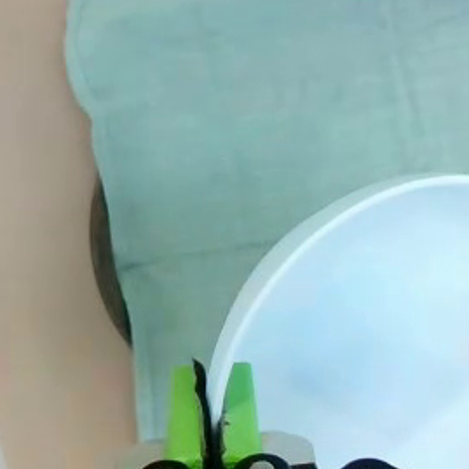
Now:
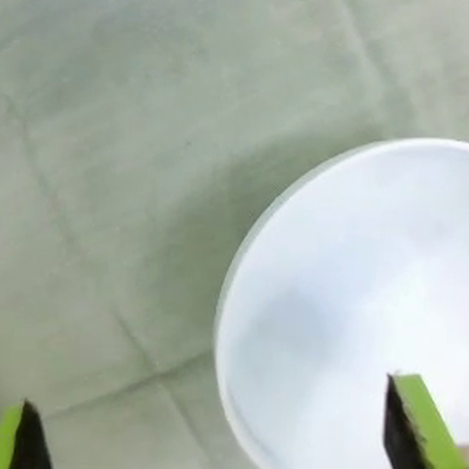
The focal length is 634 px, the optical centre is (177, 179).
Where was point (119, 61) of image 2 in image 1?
[276, 69]
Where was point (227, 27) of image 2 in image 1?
[335, 65]
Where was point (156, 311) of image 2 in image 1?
[263, 205]
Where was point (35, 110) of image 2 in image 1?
[228, 83]
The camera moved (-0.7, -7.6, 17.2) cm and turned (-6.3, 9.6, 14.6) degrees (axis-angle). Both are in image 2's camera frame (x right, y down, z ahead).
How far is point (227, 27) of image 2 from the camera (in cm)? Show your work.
Match in image 1: (335, 65)
Lens distortion: too large to triangulate
Estimated depth ≈ 19.8 cm
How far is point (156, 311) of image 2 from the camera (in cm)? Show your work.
Match in image 1: (263, 205)
Lens distortion: small
With the camera's turn undone = (263, 205) rotated by (6.3, -9.6, -14.6) degrees = (152, 127)
Shift in y = 127 - 311 = -184 px
Pixels from centre = 127 - 179 = -52 px
Depth = (focal length × move down - pixels from centre × move ahead) / shift = (634 × (-7.6) - (-52) × 17.2) / (-184) = (-4818.4 - (-894.4)) / (-184) = -3924 / (-184) = 21.3 cm
